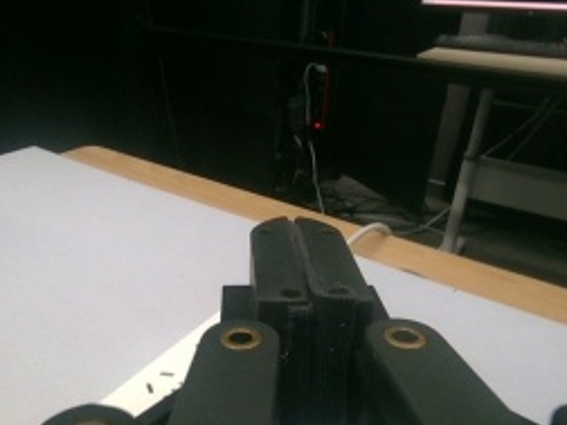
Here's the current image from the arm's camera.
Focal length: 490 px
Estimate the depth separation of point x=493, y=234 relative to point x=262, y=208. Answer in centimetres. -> Around 142 cm deeper.
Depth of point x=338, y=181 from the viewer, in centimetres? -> It's 231 cm away.
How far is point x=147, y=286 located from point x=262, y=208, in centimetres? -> It comes to 22 cm.
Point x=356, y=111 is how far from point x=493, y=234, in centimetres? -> 73 cm
